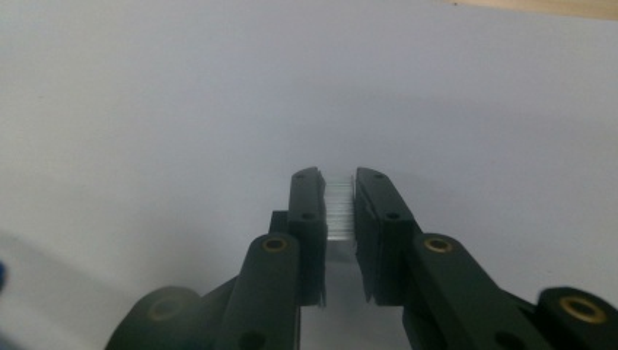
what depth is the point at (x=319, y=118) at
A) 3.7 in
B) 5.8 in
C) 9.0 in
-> B
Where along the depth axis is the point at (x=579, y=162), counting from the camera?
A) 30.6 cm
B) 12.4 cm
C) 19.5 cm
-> B
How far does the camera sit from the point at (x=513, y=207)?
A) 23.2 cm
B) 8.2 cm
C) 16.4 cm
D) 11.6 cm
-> D
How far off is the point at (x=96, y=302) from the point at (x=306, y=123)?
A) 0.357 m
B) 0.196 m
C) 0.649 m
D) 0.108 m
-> D
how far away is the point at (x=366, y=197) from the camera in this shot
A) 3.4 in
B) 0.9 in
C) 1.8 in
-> A
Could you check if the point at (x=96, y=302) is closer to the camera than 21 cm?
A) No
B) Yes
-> B
